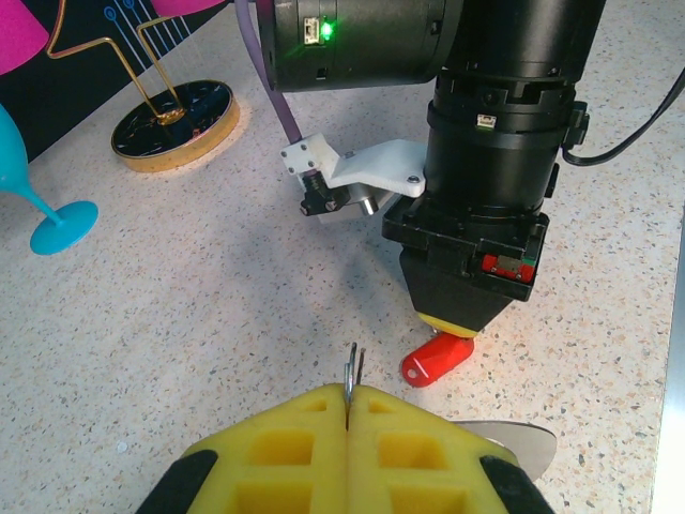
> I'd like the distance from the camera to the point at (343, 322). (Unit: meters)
roughly 0.291 meters
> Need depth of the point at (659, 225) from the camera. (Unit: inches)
roughly 11.0 inches
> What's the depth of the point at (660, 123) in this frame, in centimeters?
roughly 33.6 centimeters
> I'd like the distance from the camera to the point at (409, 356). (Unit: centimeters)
roughly 25.1 centimeters
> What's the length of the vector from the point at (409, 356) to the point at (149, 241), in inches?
roughly 10.8 inches
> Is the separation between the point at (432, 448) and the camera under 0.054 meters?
nope
